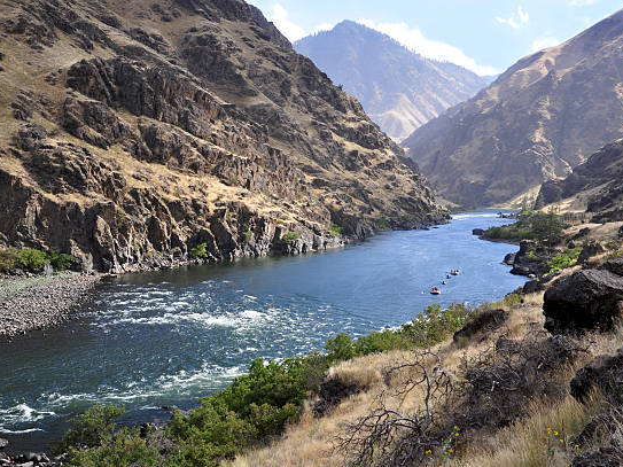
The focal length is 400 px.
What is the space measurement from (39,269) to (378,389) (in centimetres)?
6107

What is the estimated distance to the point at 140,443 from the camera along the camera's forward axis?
1688cm

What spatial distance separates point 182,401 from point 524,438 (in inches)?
1022

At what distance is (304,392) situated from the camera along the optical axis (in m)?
20.0

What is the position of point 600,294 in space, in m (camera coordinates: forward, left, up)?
(11.65, -8.49, -1.79)

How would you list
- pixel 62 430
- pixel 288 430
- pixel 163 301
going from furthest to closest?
pixel 163 301 → pixel 62 430 → pixel 288 430

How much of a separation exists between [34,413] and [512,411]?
96.2 ft

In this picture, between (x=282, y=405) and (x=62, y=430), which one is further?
(x=62, y=430)

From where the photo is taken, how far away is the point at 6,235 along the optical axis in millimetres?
61801

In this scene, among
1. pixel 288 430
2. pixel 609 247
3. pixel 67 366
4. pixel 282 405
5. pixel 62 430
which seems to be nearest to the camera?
pixel 288 430

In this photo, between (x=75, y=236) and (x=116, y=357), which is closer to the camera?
(x=116, y=357)

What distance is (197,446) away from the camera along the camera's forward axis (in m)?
16.2

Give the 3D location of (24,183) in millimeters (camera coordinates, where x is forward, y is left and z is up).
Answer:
(65741, 47657, 8370)

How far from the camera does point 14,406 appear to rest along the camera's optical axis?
26.6 m

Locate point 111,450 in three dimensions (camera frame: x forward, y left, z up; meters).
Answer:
(16.66, 8.40, -9.13)

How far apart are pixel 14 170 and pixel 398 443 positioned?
79.5 m

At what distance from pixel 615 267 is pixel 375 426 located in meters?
10.3

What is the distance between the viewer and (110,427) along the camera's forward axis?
69.9 ft

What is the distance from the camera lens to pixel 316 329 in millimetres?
44436

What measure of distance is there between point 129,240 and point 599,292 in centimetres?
7576

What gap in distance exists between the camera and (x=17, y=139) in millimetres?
73233

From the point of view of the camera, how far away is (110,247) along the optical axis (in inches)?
2741

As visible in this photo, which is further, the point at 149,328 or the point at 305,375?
the point at 149,328
